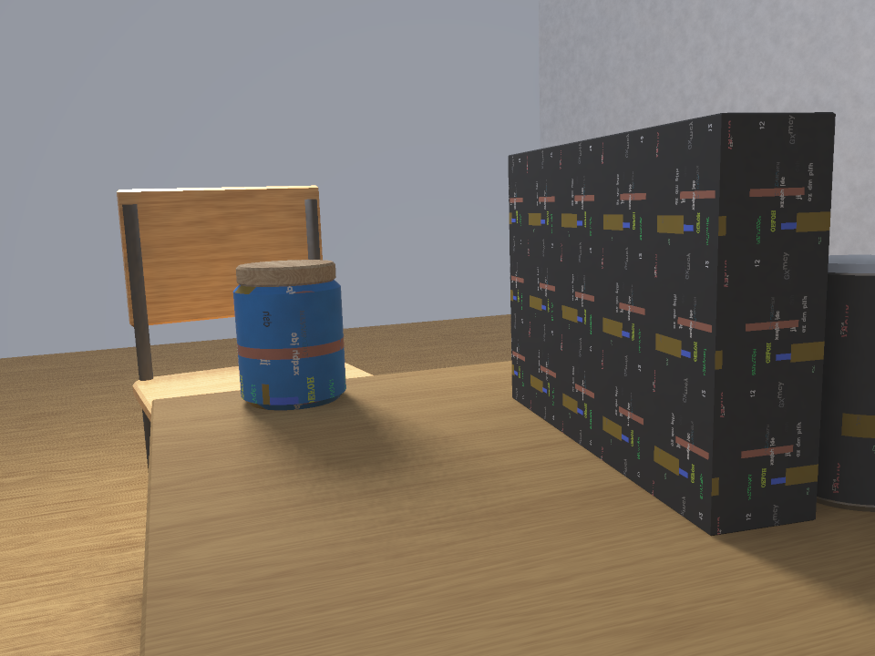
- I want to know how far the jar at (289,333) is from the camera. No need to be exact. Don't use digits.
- Five hundred eighty-eight millimetres
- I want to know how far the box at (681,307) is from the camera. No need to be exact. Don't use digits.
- Three hundred sixty-six millimetres
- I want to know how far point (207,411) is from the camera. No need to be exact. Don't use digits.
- Six hundred eight millimetres
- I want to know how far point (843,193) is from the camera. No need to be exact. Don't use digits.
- Three thousand seven hundred eleven millimetres
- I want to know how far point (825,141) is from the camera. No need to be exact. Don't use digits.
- Three hundred forty millimetres
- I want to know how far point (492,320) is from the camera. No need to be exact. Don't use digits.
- Five thousand two hundred fifteen millimetres
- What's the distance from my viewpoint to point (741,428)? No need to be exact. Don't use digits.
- Three hundred fifty-one millimetres
